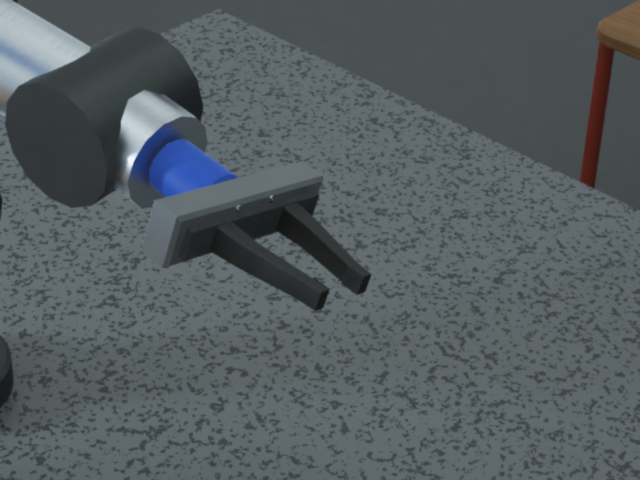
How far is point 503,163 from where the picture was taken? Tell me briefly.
In camera coordinates, point 503,163 has a depth of 5.8 feet.

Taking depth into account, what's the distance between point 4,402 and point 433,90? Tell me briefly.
The vector from point 4,402 to point 433,90 has a length of 7.0 feet.

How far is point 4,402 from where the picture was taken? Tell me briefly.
In this image, the depth of point 4,402 is roughly 4.6 feet.

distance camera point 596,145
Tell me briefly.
The depth of point 596,145 is 9.1 feet.

